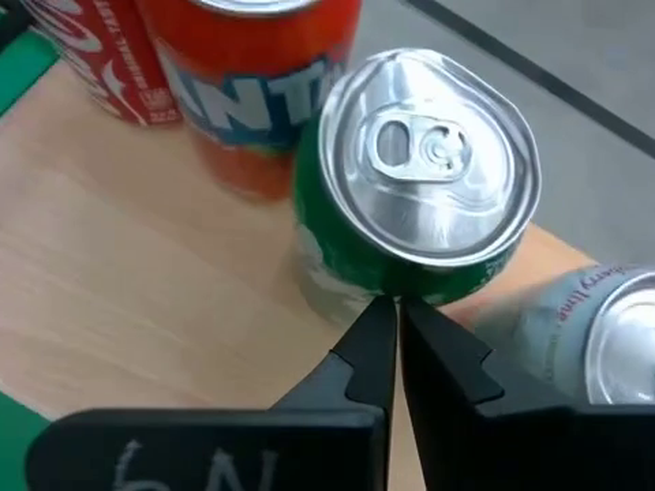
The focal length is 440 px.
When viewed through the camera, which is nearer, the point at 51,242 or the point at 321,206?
the point at 321,206

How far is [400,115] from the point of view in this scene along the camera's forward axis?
107 millimetres

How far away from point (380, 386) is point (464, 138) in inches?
2.74

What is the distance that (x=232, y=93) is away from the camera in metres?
0.130

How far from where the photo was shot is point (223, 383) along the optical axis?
202 millimetres

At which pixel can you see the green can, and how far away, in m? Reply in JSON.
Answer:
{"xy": [415, 184], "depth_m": 0.103}

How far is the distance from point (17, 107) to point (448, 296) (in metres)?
0.226

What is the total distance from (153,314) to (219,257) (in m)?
0.038

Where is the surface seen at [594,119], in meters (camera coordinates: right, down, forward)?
(0.921, -0.437, 1.454)

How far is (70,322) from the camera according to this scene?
202 mm

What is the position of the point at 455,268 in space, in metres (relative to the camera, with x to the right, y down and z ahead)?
(0.030, 0.005, 0.102)

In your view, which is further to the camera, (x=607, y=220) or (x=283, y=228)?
(x=607, y=220)

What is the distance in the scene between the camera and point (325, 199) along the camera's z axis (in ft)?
0.343

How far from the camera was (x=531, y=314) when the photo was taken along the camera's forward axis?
0.116 m

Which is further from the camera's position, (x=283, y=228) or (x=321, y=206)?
(x=283, y=228)

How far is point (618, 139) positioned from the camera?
1445mm

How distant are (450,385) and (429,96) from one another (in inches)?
2.87

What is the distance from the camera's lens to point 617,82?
150.4cm
